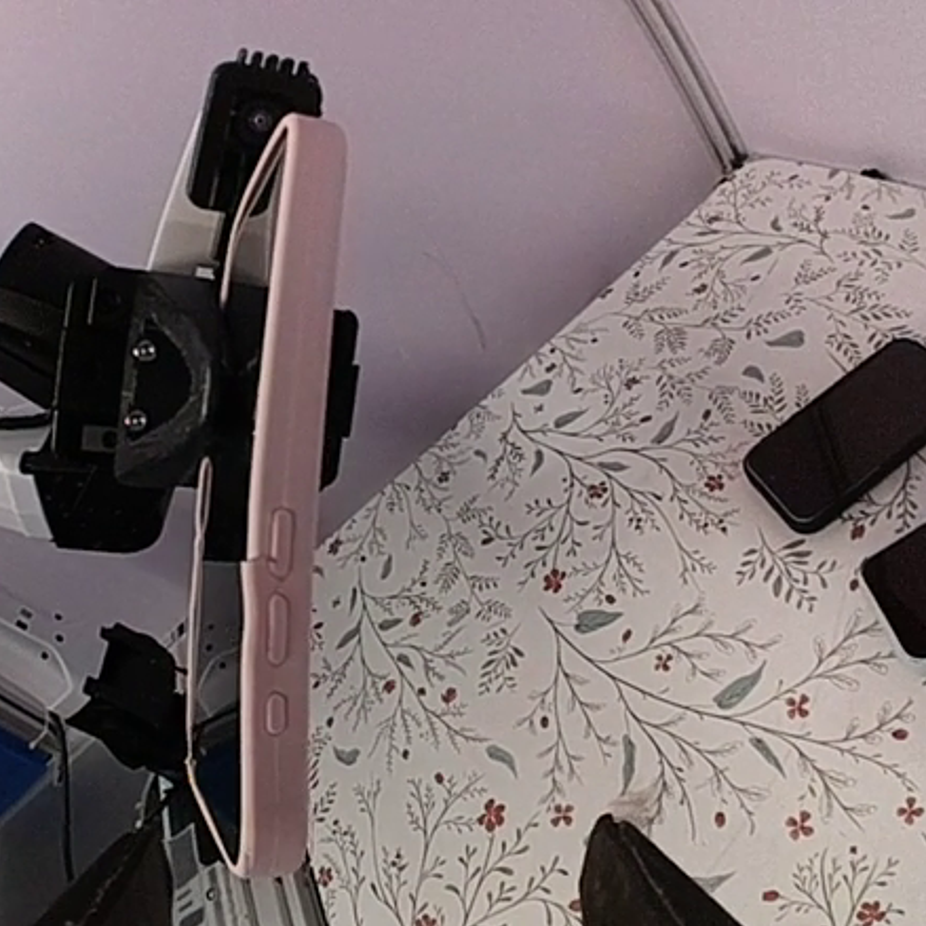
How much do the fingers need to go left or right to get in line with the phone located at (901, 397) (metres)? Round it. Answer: 0.32 m to the right.
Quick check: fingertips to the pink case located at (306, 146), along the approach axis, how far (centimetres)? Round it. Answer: 8 cm.
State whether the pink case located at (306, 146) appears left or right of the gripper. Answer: Left.
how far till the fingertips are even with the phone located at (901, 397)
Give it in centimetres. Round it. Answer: 28 cm.
